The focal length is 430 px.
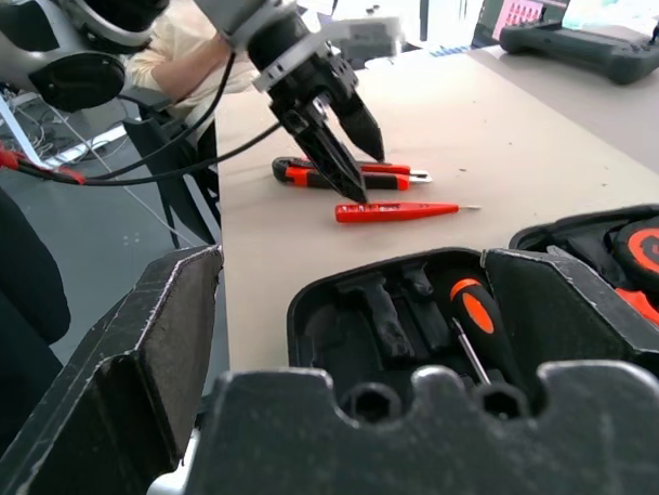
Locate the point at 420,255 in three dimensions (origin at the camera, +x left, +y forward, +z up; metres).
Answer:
(-0.060, 0.286, -0.005)

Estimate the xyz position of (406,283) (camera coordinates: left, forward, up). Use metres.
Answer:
(-0.050, 0.279, -0.023)

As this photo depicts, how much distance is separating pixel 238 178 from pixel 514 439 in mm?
432

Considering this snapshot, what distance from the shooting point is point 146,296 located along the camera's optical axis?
0.223 feet

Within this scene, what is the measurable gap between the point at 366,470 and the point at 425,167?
405 mm

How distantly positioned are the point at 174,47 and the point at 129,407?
1186 millimetres

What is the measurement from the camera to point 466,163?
422 millimetres

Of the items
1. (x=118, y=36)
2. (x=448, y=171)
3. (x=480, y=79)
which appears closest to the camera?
(x=118, y=36)

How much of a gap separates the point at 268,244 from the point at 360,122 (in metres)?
0.128

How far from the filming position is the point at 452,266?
28.9 centimetres

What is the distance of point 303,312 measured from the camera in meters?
0.268

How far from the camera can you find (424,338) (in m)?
0.255

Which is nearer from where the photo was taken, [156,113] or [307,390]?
[307,390]

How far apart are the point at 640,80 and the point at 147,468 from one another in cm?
66.5

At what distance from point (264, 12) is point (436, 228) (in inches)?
8.06

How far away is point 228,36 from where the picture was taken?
0.299m

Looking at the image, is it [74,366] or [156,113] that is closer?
[74,366]

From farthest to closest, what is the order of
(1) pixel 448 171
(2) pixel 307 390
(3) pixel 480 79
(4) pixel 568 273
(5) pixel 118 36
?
(3) pixel 480 79, (1) pixel 448 171, (5) pixel 118 36, (4) pixel 568 273, (2) pixel 307 390

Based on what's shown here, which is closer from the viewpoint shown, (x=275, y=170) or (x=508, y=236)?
(x=508, y=236)

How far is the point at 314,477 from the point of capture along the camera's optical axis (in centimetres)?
4.2

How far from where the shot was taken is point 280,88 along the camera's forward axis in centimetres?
30.2

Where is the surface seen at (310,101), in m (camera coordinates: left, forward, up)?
(0.014, 0.307, 0.105)

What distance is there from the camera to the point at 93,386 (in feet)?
0.182
